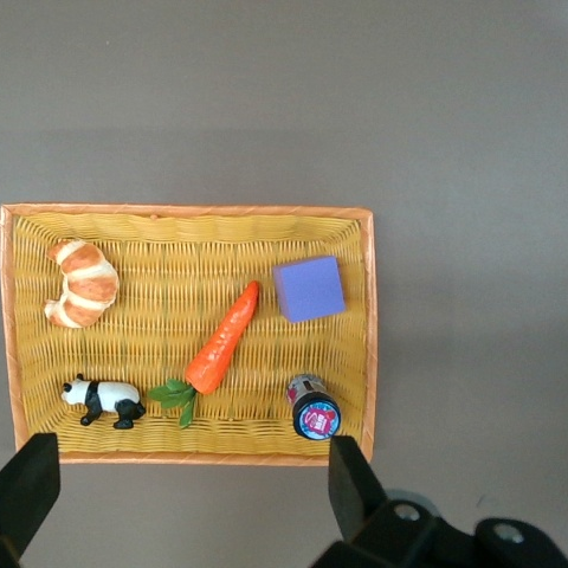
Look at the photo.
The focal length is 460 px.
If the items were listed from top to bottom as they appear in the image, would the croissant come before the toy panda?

yes

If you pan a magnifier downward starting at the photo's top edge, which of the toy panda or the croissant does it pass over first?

the croissant

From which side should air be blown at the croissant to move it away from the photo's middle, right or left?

right

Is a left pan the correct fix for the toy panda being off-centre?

yes

